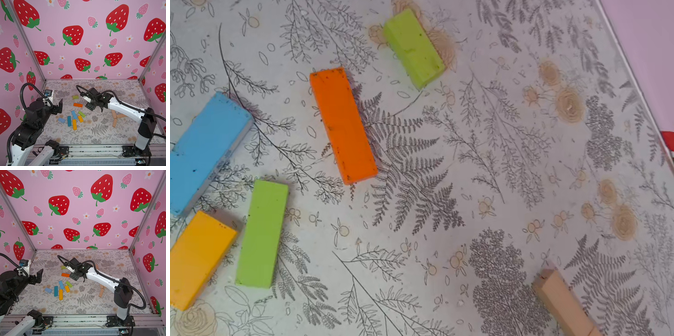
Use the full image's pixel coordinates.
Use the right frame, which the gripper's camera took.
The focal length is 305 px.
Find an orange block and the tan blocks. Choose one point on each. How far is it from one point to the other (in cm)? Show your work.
Orange block: pixel (342, 126), depth ≈ 25.6 cm
Tan blocks: pixel (568, 308), depth ≈ 31.4 cm
Gap across the image ≈ 27.3 cm
Depth gap = 31.4 − 25.6 = 5.8 cm
Straight-line distance = √(gap across the image² + depth gap²) = √(27.3² + 5.8²) = 27.9 cm
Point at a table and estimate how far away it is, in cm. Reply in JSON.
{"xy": [405, 275], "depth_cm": 27.7}
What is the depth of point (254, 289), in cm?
23.7
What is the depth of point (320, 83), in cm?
25.2
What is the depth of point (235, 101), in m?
0.244
